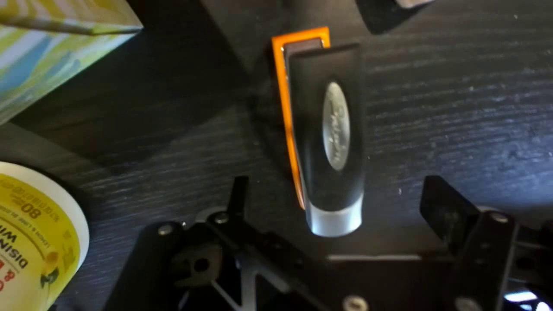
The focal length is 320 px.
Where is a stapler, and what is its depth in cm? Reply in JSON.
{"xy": [326, 130], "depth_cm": 16.1}
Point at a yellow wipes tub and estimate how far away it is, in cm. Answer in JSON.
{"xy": [35, 242], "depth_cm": 17.8}
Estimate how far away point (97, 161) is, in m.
0.218
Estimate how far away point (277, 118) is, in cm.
21.9
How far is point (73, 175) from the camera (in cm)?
22.0
